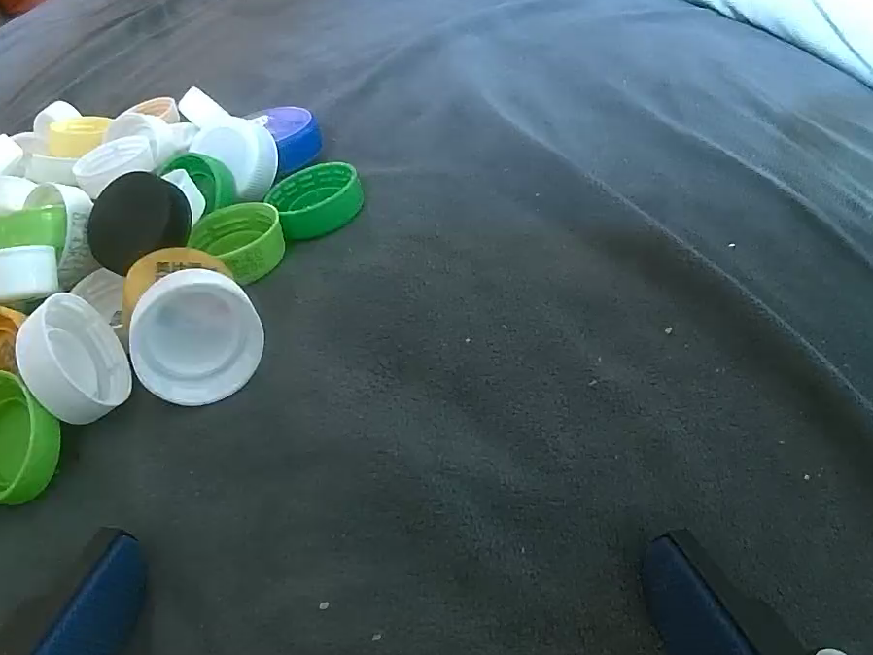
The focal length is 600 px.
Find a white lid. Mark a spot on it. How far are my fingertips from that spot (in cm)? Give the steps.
Where the fingertips would meet: pixel (396, 527), depth ≈ 12.9 cm
White lid: pixel (195, 333), depth ≈ 12.6 cm
Forward = object depth − fingertip depth = 12.6 − 12.9 = -0.3 cm
Right of the fingertips ≈ -4.4 cm
Down from the fingertips ≈ -4.3 cm
Distance = √(forward² + right² + down²) = √((-0.3)² + (-4.4)² + (-4.3)²) = 6.2 cm
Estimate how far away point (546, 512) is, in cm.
10.6
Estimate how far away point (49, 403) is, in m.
0.118
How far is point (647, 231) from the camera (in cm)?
16.2
